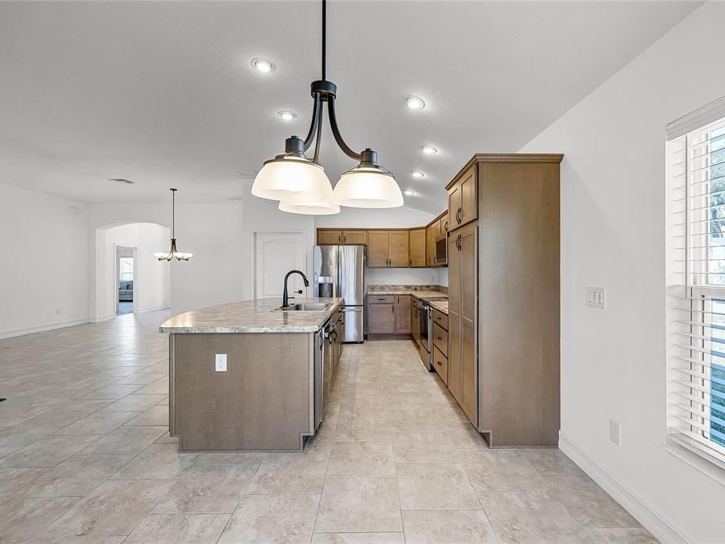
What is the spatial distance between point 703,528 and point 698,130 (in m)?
1.65

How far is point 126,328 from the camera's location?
25.2 feet

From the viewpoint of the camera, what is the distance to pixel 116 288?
920 cm

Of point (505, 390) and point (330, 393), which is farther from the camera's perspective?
point (330, 393)

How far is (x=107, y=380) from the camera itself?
4.13m

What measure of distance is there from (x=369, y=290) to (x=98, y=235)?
6.45 m

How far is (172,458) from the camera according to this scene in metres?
2.43

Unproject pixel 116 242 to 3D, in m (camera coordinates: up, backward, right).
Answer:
(0.76, -9.12, -6.27)

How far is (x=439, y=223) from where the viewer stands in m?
5.36

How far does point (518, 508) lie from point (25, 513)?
2.61 m

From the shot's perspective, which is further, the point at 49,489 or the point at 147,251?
the point at 147,251

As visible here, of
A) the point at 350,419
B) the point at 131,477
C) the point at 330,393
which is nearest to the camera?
the point at 131,477

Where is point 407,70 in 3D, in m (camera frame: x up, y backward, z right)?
(1.40, -2.41, 0.32)

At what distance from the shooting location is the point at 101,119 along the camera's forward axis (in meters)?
3.57

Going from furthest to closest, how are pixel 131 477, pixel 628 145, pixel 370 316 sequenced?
pixel 370 316
pixel 131 477
pixel 628 145

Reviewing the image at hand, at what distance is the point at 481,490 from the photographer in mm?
1986

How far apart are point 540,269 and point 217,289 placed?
7374 mm

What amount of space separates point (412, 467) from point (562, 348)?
1.33m

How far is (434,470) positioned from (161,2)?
323 centimetres

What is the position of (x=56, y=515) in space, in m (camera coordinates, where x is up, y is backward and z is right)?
(-1.27, -1.87, -1.59)

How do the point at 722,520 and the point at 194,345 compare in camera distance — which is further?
the point at 194,345

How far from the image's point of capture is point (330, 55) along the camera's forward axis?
2347 millimetres

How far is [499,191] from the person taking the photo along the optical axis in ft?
8.04
